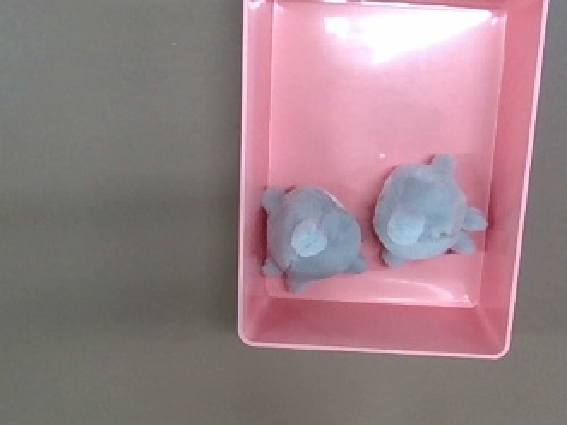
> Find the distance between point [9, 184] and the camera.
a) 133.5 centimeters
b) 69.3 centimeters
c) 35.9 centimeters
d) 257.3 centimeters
b
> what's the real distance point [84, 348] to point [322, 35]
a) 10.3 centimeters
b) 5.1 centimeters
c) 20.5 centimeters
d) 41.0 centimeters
d
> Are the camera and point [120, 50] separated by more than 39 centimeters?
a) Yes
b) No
a
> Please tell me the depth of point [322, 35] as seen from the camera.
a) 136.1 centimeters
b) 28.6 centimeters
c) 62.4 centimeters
c
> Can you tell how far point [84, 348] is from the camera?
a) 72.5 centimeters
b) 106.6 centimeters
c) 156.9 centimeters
a
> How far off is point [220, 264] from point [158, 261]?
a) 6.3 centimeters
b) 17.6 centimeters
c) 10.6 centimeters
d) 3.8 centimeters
a
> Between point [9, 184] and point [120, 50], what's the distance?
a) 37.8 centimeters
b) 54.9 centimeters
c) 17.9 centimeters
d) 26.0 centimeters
c
